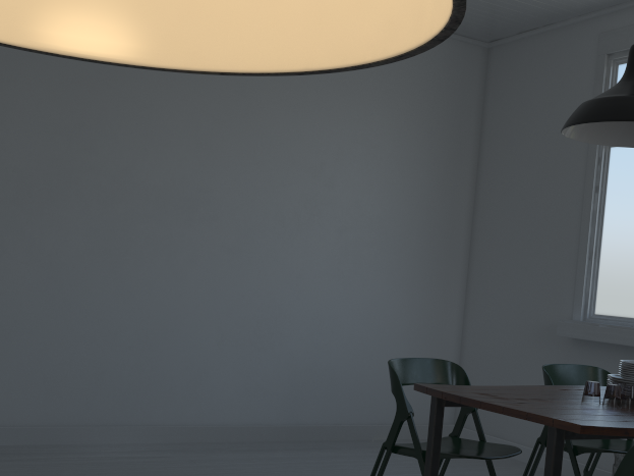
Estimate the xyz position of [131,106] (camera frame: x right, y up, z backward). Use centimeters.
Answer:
(-137, 97, -687)

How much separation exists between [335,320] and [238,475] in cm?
201

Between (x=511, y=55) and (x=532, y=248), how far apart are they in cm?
179

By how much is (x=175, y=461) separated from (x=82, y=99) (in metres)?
2.69

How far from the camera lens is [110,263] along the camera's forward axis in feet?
22.3

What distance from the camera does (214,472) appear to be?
606cm

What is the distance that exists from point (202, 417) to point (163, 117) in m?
2.34

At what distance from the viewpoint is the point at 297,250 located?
7518 mm

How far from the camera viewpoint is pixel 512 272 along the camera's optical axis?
25.5ft

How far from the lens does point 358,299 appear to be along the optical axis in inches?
307

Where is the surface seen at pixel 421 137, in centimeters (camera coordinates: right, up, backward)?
(94, 89, -809)

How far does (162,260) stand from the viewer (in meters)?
6.98

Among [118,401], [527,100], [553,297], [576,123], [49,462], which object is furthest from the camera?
[527,100]

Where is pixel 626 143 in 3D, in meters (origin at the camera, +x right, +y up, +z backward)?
(1.49, 0.46, -4.34)

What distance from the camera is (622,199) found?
22.5 feet

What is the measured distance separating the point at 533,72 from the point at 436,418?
4.64 meters

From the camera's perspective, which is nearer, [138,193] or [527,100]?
[138,193]

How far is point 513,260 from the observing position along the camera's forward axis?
7.79m

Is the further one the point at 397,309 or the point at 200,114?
the point at 397,309

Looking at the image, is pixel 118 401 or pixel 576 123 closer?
pixel 576 123

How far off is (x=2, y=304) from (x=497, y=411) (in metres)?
4.11

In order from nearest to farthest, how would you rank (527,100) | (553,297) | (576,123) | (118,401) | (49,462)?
(576,123), (49,462), (118,401), (553,297), (527,100)

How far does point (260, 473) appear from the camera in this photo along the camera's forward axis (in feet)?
20.1
